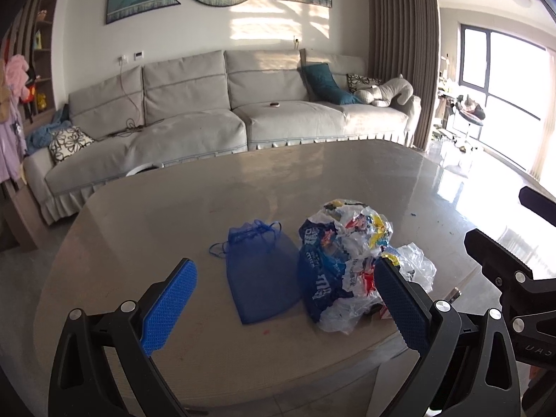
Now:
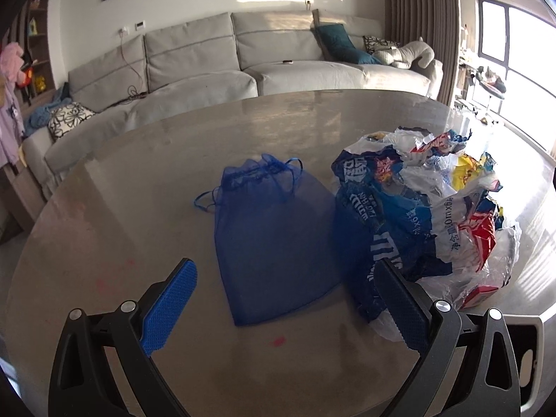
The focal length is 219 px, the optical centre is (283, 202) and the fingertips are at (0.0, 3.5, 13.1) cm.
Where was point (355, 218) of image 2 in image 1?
[308, 265]
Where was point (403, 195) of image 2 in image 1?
[333, 255]
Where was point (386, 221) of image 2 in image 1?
[323, 269]
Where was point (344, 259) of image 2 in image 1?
[303, 285]
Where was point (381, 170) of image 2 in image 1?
[326, 237]
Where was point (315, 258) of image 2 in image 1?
[287, 285]
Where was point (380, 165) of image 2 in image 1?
[326, 233]
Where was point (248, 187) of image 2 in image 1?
[245, 242]
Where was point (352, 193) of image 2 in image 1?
[307, 251]
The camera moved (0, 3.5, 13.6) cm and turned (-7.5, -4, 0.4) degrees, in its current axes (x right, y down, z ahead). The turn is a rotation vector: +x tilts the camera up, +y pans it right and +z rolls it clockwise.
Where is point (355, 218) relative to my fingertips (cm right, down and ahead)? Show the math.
In image 1: (308, 265)
Lens distortion: small
Without the rotation = (308, 265) rotated by (7.5, 4, -0.4) degrees = (323, 235)
Parallax in x = 323 - 355 = -32 px
Pixels from centre = 323 - 283 = 40 px
Depth = (focal length × move right - pixels from centre × move ahead) / parallax = (219 × 0 - 40 × 13.6) / (-32) = (0 - 544) / (-32) = -544 / (-32) = 17.0 cm
Right of the camera ≈ 5.8 cm
Down from the camera ≈ 1.3 cm
From the fingertips = (right, down, depth) - fingertips = (5.8, 1.3, 17.0) - (0.0, 3.5, 13.1) = (5.8, -2.2, 3.9) cm
Between the fingers? no
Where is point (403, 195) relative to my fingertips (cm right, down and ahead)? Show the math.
In image 1: (333, 255)
Lens distortion: too large to triangulate
Estimated depth ≈ 13.7 cm
Right of the camera ≈ 8.4 cm
Down from the camera ≈ -0.5 cm
From the fingertips = (right, down, depth) - fingertips = (8.4, -0.5, 13.7) - (0.0, 3.5, 13.1) = (8.4, -4.0, 0.6) cm
Between the fingers? no
